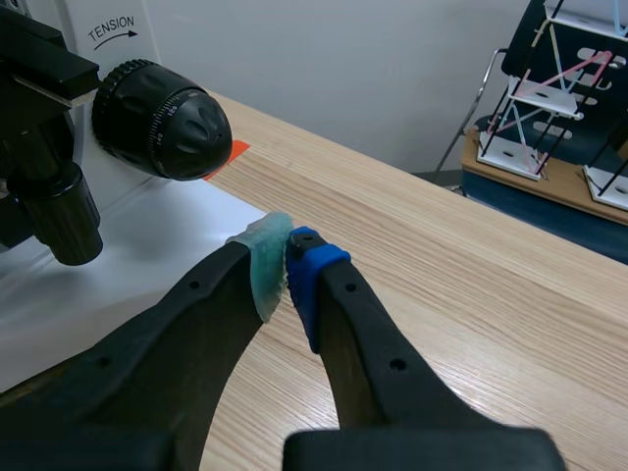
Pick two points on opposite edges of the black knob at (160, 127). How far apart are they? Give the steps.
Actual size ≈ 5.1 cm
Endpoints: (140, 169), (185, 78)
Apparent size = √((185 − 140)² + (169 − 78)²) = 102 px
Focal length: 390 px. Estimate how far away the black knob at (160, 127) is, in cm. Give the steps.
Depth = focal length × actual size ÷ apparent size = 390 × 5.1 ÷ 102 = 19.5 cm
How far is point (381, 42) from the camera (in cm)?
112.2
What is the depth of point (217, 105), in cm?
19.7
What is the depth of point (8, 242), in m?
0.20
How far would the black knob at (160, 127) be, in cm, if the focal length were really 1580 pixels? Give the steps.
Depth = focal length × actual size ÷ apparent size = 1580 × 5.1 ÷ 102 = 79.0 cm
